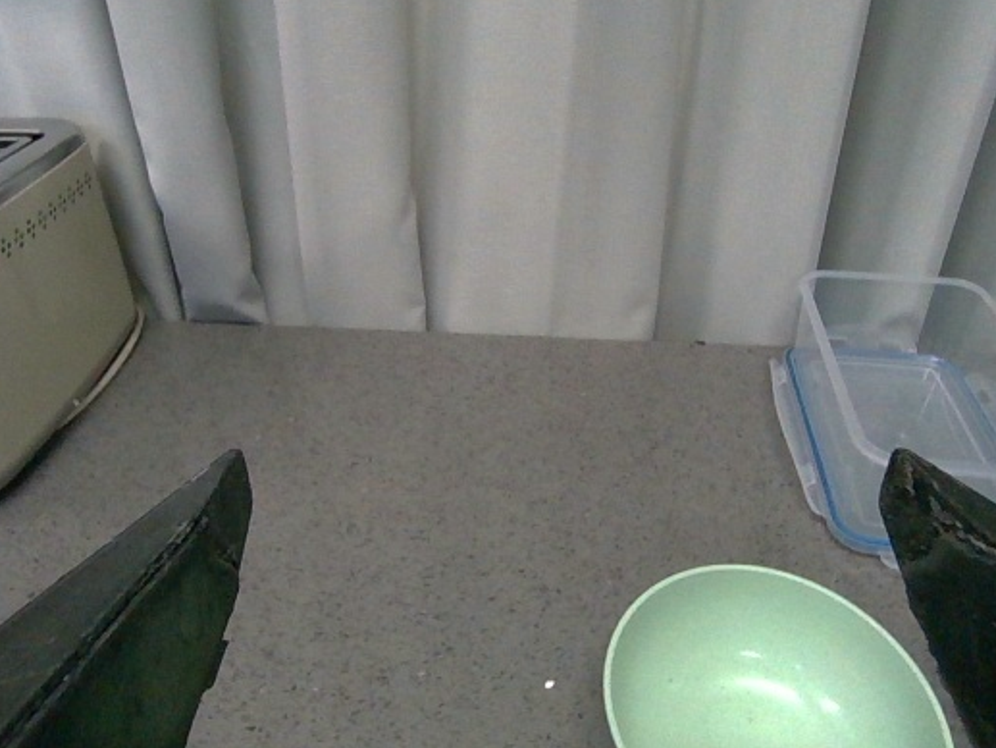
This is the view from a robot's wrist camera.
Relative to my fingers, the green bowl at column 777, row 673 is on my right.
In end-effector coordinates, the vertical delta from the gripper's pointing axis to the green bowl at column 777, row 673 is two hundred sixty-eight millimetres down.
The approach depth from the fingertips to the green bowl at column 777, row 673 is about one hundred fifty millimetres.
